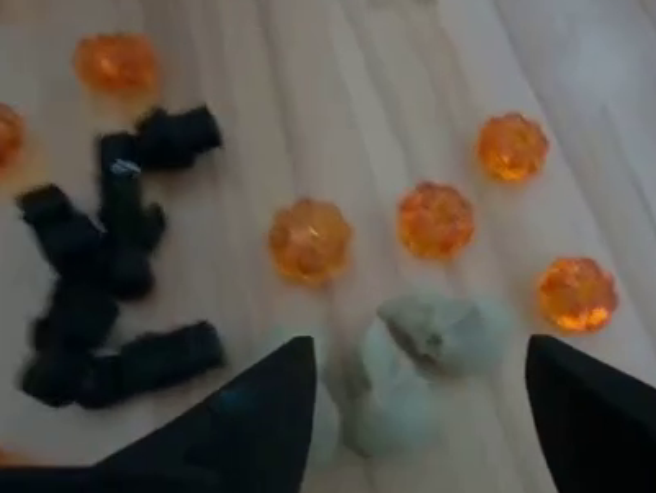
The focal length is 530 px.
[request] the point at column 141, row 135 further from lens than the point at column 632, row 97
[reply] No.
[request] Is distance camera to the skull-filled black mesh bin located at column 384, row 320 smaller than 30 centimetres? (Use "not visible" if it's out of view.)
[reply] not visible
